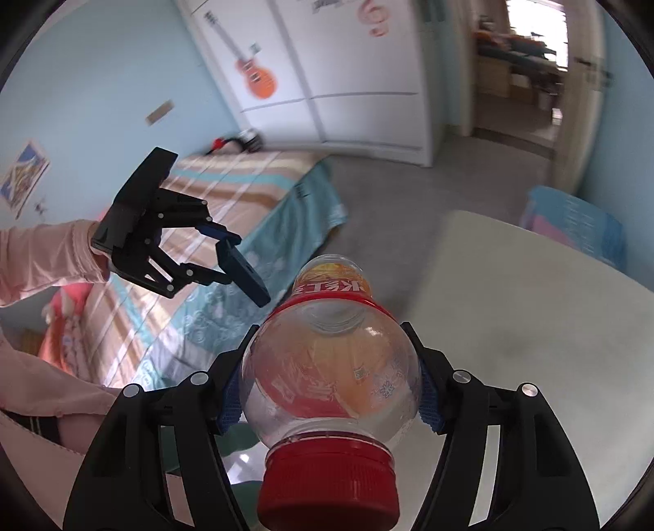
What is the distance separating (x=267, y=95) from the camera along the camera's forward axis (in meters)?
1.367

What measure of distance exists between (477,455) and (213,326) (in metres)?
0.772

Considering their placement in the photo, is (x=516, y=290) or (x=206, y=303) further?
(x=206, y=303)

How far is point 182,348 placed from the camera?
2.004 ft

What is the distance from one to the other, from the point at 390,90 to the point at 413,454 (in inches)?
52.09

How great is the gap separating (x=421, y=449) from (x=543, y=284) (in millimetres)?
183

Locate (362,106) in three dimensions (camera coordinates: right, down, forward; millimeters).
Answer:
(175, -867, 1135)

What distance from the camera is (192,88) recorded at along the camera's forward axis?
1308mm

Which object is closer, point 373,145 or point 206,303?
point 206,303

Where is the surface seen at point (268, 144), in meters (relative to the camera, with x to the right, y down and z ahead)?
(-0.488, -0.983, 1.778)

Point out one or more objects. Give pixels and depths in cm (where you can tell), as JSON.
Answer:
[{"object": "striped bed", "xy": [229, 196], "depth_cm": 91.0}, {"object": "beige table", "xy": [531, 310], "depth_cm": 16.8}, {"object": "empty clear plastic bottle", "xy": [331, 367]}, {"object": "open doorway", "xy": [519, 61]}, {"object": "box", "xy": [245, 275]}]

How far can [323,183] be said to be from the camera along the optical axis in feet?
3.033

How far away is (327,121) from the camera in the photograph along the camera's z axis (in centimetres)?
134.0

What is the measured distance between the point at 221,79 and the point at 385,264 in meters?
1.814

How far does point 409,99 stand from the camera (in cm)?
96.4

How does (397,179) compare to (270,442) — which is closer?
(270,442)

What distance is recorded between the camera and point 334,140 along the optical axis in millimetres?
1443

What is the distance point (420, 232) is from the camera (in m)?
1.013
